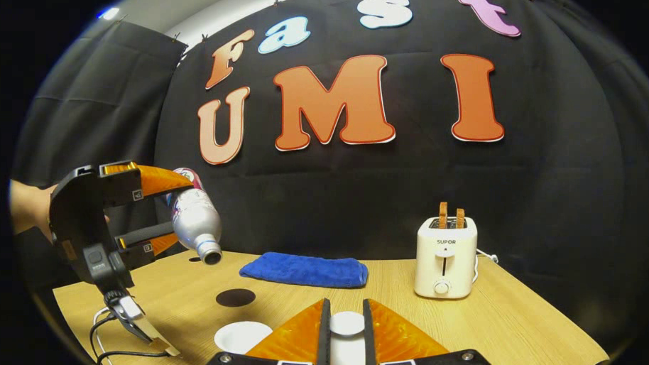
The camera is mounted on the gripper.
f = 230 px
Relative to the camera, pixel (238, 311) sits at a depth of 13.5 in.
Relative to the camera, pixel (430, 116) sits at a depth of 19.1 in.
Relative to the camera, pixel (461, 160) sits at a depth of 18.4 in.
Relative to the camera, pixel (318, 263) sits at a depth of 21.9 in.
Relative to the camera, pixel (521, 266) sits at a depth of 15.6 in.
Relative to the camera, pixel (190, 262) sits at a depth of 24.5 in.
